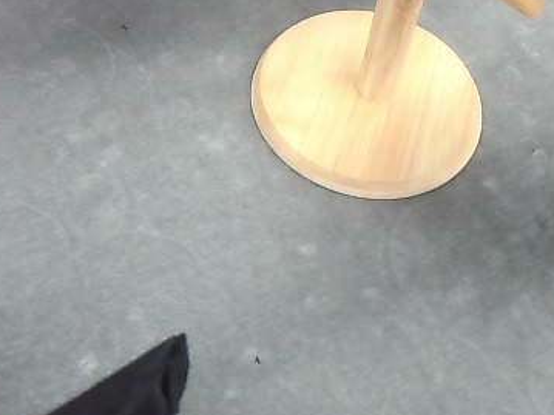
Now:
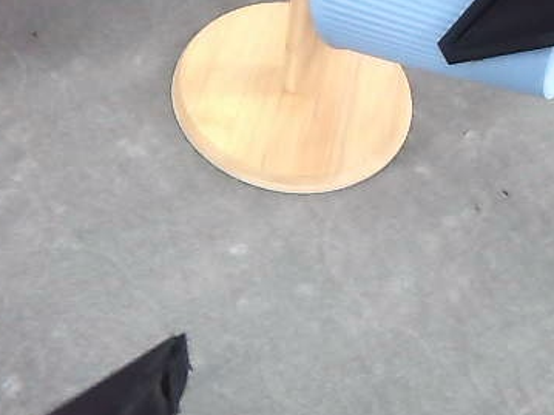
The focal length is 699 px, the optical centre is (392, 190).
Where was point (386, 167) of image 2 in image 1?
[454, 178]
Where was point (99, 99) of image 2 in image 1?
[182, 94]
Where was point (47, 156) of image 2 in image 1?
[131, 145]
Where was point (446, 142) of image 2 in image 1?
[514, 158]
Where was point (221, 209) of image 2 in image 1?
[293, 208]
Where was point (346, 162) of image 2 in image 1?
[416, 171]
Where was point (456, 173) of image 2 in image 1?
[522, 190]
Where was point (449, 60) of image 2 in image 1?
moved
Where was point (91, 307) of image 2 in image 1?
[166, 294]
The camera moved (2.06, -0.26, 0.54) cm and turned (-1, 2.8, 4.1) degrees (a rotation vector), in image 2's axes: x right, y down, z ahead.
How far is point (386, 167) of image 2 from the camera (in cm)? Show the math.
Same point in image 1: (454, 178)
Lens distortion: small
Without the rotation = (454, 178) rotated by (1, -2.8, -4.1) degrees = (418, 163)
Disparity in x = 418 − 386 = 32 px
Pixels from centre = 418 − 392 = 26 px
Depth = (focal length × move right − pixels from centre × move ahead) / disparity = (699 × 2.06 − 26 × 0.54) / 32 = (1439.94 − 14.04) / 32 = 1425.9 / 32 = 44.6 cm
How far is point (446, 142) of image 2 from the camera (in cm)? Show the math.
Same point in image 1: (514, 158)
Lens distortion: small
Without the rotation = (514, 158) rotated by (1, -2.8, -4.1) degrees = (476, 139)
Disparity in x = 476 − 446 = 30 px
Pixels from centre = 476 − 392 = 84 px
Depth = (focal length × move right − pixels from centre × move ahead) / disparity = (699 × 2.06 − 84 × 0.54) / 30 = (1439.94 − 45.36) / 30 = 1394.58 / 30 = 46.5 cm
